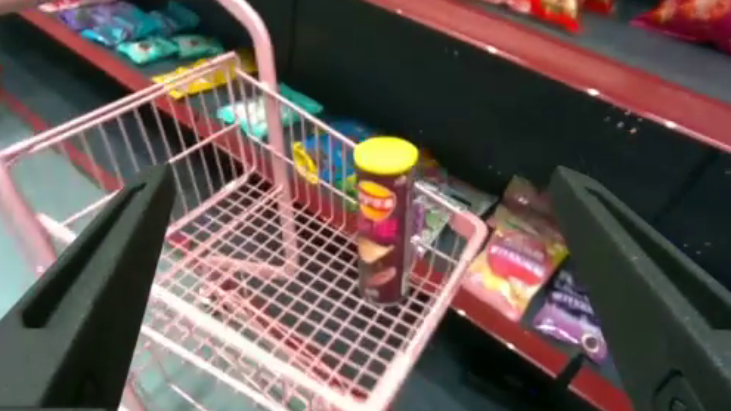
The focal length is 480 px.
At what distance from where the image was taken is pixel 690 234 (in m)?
0.845

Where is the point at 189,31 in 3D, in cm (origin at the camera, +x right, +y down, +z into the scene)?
(-48.3, -47.7, 127.7)

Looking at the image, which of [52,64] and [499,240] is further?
[52,64]

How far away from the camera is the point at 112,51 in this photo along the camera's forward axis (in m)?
1.151

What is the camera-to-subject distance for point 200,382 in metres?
1.094

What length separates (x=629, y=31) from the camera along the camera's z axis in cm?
60.3

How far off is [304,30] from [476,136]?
0.460 meters

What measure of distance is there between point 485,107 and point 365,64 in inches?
10.94

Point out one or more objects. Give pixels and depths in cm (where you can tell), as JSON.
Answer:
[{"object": "can", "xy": [383, 222], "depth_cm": 53.8}, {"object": "cart", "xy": [5, 164]}]

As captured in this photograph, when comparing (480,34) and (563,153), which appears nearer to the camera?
(480,34)

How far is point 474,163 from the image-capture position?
1015 millimetres

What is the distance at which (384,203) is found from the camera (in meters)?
0.524

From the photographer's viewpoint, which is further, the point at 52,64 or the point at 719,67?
the point at 52,64

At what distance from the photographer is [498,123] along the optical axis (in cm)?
94.2

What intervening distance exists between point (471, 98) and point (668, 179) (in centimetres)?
35.8

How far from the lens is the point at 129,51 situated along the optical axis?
1.138m

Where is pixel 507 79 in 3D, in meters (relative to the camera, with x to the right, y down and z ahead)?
(0.256, -0.229, 0.885)

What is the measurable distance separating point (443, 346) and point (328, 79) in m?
0.690
